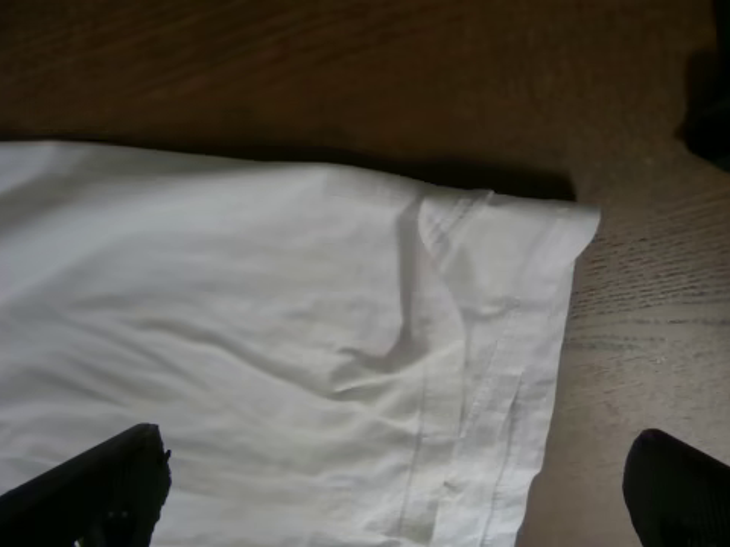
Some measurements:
camera to the point at (481,353) distance pls
In centimetres, please. Answer in JSON.
Answer:
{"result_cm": 24.6}
So how far away from us is the point at (169,60) in this picture, in centimetres? Answer in JSON.
Answer:
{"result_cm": 20.8}
The point at (228,341) — depth, in centimetres? Answer in JSON.
Answer:
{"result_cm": 25.4}
